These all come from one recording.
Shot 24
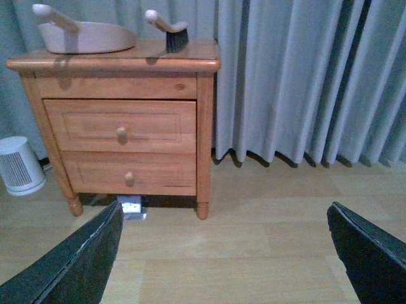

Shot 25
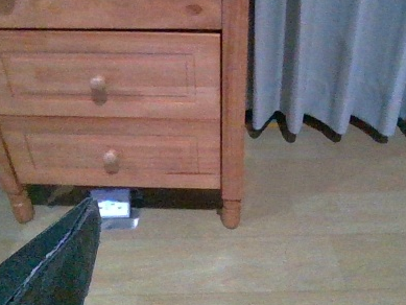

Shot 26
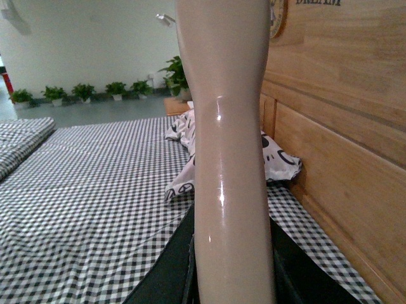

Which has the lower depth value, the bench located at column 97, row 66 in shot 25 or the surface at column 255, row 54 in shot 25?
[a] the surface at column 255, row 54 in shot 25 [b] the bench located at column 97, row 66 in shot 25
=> [b]
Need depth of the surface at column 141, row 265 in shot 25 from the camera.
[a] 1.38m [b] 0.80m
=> [b]
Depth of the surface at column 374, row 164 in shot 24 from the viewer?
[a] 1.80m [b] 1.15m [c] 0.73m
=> [b]
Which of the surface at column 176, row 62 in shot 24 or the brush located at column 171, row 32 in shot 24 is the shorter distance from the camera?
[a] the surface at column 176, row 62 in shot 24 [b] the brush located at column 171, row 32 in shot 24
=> [a]
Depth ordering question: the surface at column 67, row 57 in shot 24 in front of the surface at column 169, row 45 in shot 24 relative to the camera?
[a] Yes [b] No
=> [a]
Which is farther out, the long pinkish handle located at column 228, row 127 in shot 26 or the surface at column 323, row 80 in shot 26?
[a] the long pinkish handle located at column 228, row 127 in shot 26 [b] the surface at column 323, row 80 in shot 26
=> [b]
